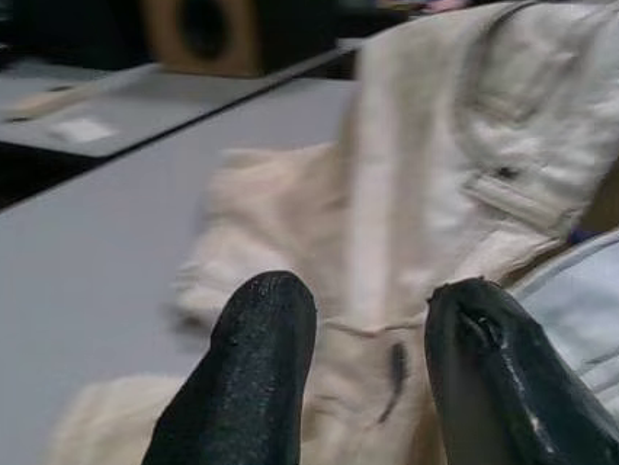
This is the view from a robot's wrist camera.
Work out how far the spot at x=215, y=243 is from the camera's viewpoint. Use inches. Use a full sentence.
The camera is separated from the spot at x=215, y=243 by 17.2 in.
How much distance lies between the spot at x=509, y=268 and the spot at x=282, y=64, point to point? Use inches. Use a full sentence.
The estimated distance from the spot at x=282, y=64 to the spot at x=509, y=268 is 30.9 in.
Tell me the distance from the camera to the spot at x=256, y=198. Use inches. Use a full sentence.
The camera sees the spot at x=256, y=198 at a depth of 18.2 in.
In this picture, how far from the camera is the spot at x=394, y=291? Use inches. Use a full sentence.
From where the picture was taken, the spot at x=394, y=291 is about 10.8 in away.
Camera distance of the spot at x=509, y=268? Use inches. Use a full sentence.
The spot at x=509, y=268 lies at roughly 9.4 in from the camera.
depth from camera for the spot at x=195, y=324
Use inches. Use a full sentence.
The spot at x=195, y=324 is at a depth of 14.7 in.
